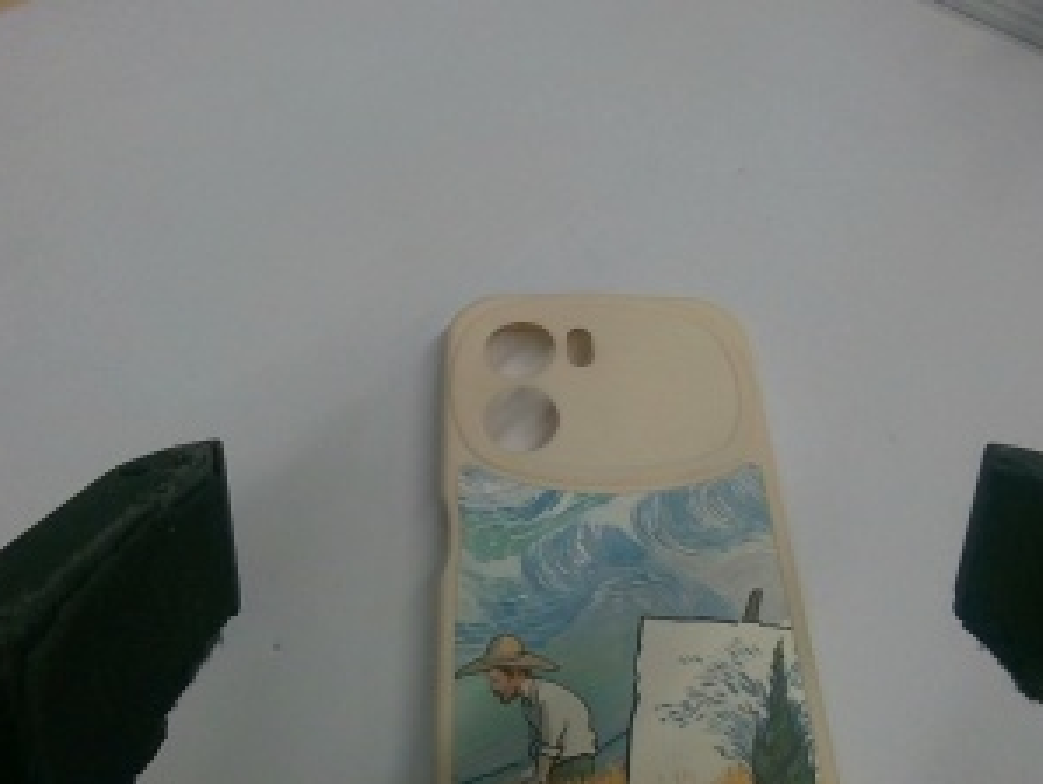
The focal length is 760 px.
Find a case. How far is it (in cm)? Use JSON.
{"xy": [621, 593], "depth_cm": 16.7}
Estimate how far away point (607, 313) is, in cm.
20.9
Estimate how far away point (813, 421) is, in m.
0.206
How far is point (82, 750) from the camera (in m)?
0.061
